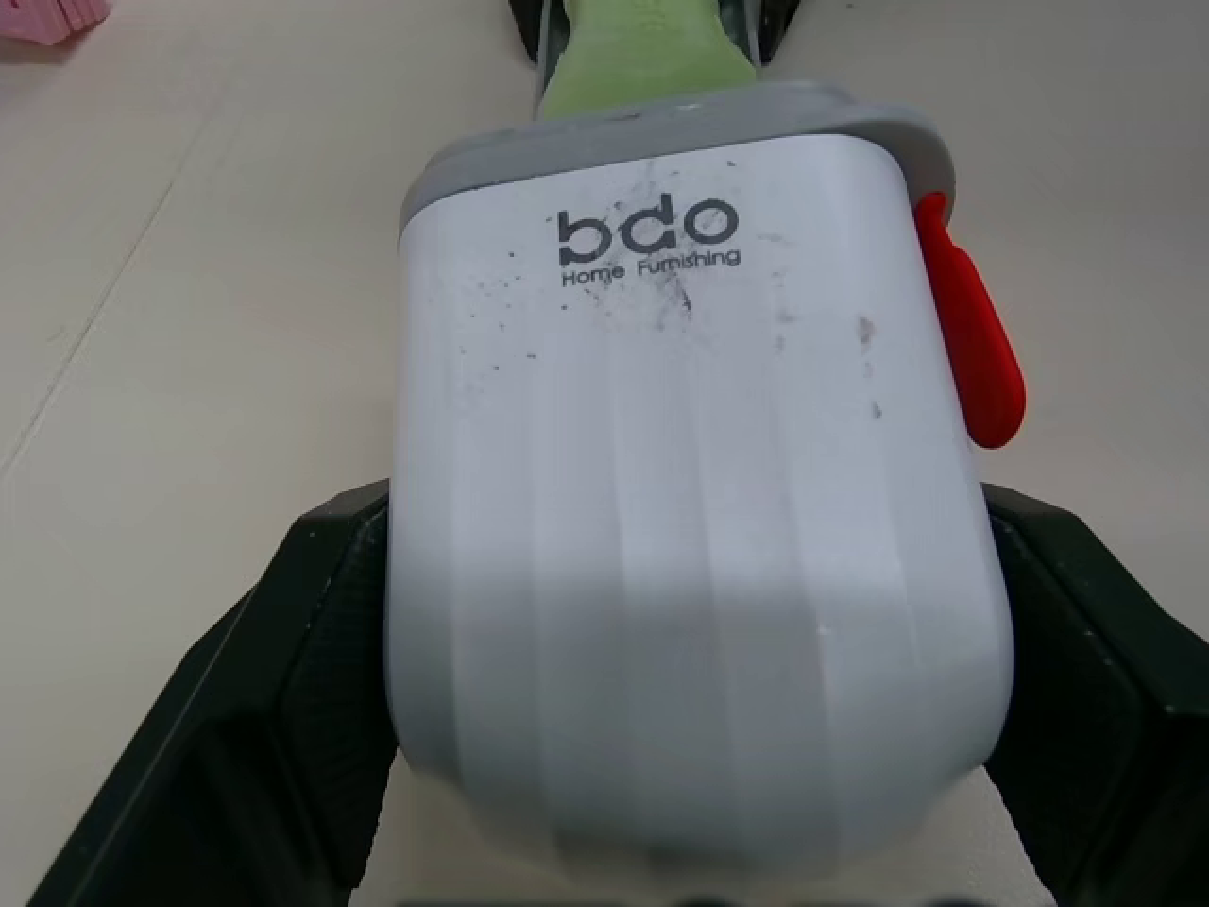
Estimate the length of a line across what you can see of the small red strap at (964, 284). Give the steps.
Real span ≈ 3.1 cm
Opposite edges: (941, 195), (1005, 442)
Span in pixels = √((1005 - 941)² + (442 - 195)²) = 255 px
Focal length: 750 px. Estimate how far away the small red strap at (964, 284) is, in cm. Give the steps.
Distance = focal length · real span / span in pixels = 750 · 3.1 / 255 = 9.1 cm
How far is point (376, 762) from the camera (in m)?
0.07
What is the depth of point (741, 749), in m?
0.06
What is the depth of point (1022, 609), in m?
0.07
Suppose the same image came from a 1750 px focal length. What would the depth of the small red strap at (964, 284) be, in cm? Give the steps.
Distance = focal length · real span / span in pixels = 1750 · 3.1 / 255 = 21.3 cm
